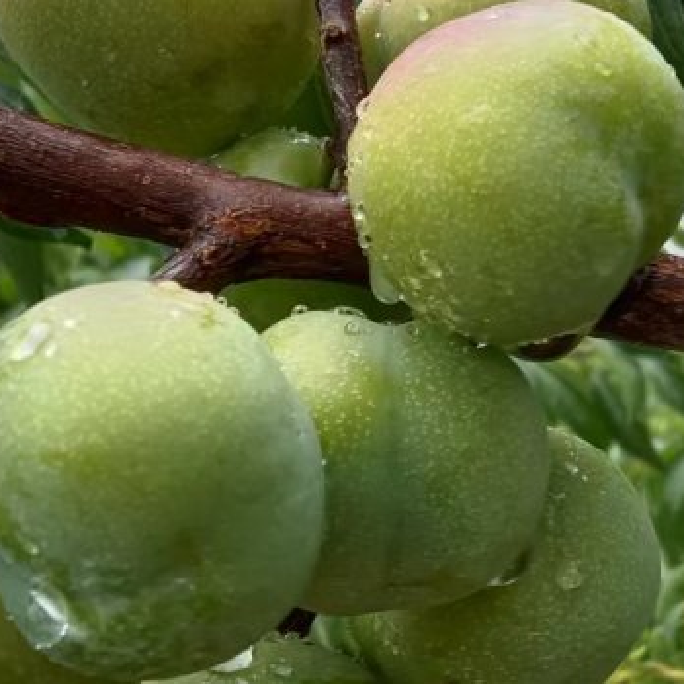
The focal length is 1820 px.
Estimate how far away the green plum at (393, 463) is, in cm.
23.2
